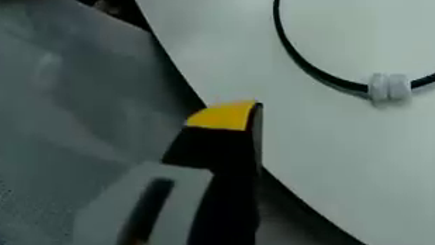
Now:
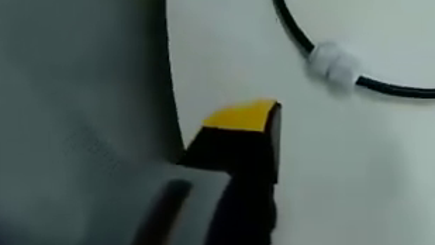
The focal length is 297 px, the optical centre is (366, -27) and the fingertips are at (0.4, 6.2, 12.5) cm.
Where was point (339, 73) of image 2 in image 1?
[396, 89]
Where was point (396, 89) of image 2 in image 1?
out of view
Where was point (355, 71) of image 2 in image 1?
[405, 80]
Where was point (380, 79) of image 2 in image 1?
[423, 75]
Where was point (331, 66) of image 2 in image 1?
[388, 89]
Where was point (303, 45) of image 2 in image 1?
[357, 90]
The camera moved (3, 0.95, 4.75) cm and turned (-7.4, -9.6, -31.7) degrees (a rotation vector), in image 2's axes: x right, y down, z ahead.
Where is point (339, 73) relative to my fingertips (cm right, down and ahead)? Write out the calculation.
Match in image 1: (396, 89)
Lens distortion: small
Without the rotation = (396, 89) rotated by (7.4, 9.6, 31.7) degrees = (388, 61)
Disparity in x = 388 − 339 = 49 px
Pixels from centre = 388 − 366 = 22 px
Depth = (focal length × move right − pixels from centre × move ahead) ÷ disparity = (297 × 3 − 22 × 4.75) ÷ 49 = (891 − 104.5) ÷ 49 = 786.5 ÷ 49 = 16.1 cm
Right of the camera ≈ -1.5 cm
Down from the camera ≈ 5.6 cm
Offset = (right, down, depth) − fingertips = (-1.5, 5.6, 16.1) − (0.4, 6.2, 12.5) = (-1.9, -0.6, 3.6) cm
Between the fingers? no
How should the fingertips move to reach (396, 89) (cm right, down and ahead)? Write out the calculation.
Match in image 1: out of view, so can't triangulate
Depth ≈ 16.9 cm
Right of the camera ≈ 1.8 cm
Down from the camera ≈ 7.0 cm
Offset = (right, down, depth) − fingertips = (1.8, 7.0, 16.9) − (0.4, 6.2, 12.5) = (1.4, 0.8, 4.4) cm
Between the fingers? no
